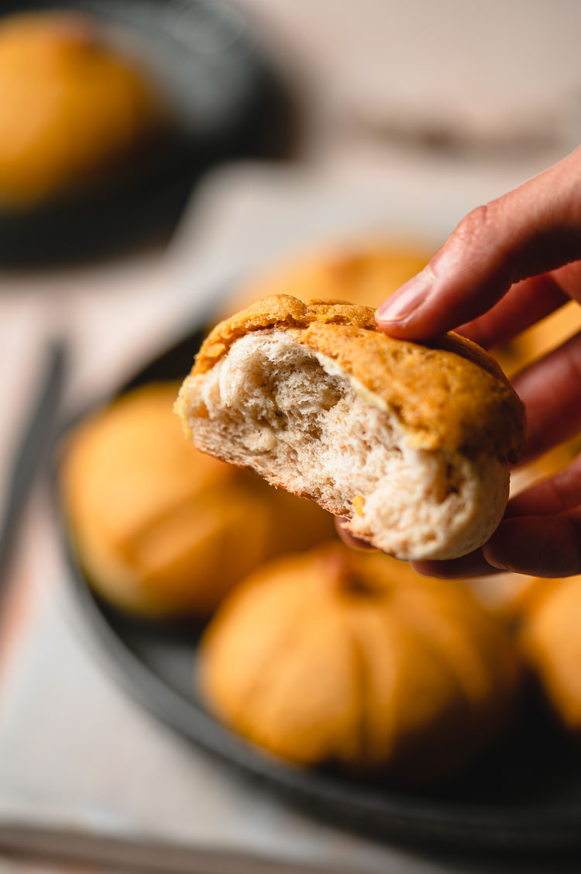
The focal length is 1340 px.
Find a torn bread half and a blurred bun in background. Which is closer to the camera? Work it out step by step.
Torn bread half: at (360, 423), depth ≈ 23.9 cm
Blurred bun in background: at (360, 666), depth ≈ 32.8 cm
Depths: 23.9 < 32.8
Answer: torn bread half
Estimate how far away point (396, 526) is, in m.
0.231
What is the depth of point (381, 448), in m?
0.238
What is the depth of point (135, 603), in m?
0.385
